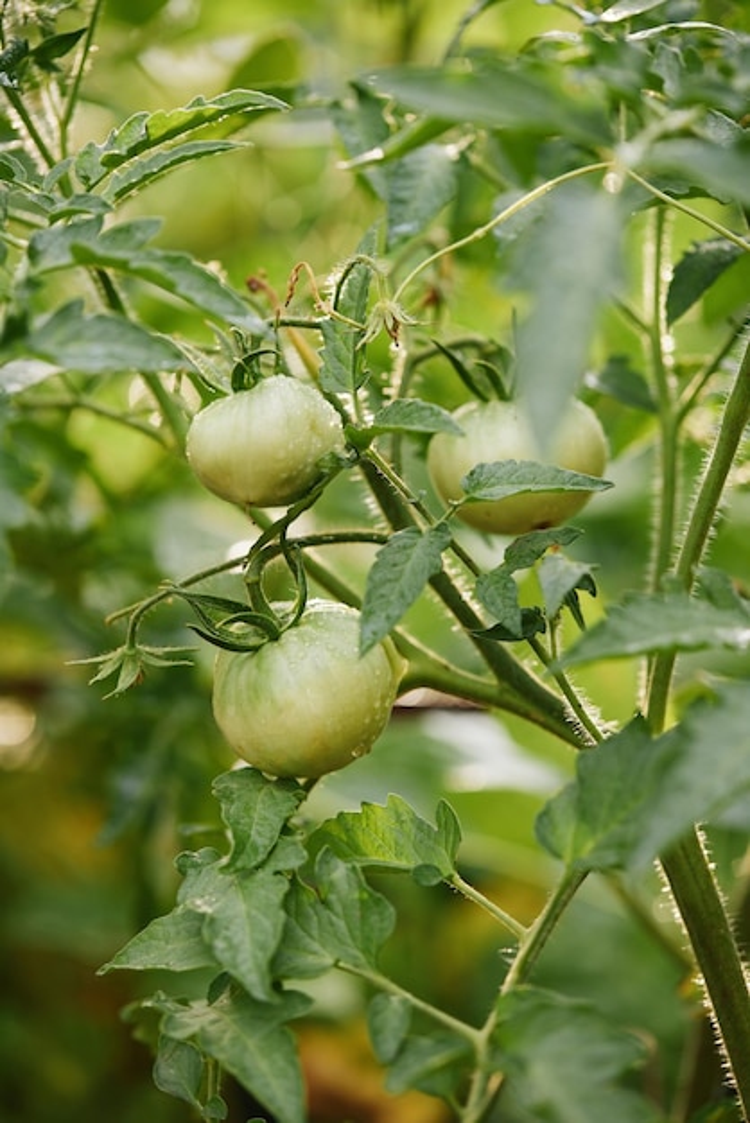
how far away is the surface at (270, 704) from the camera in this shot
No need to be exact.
Estimated at 28 inches.

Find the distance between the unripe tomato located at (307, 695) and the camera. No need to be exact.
The camera is 28 inches from the unripe tomato located at (307, 695).

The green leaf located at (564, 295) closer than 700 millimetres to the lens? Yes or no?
Yes.

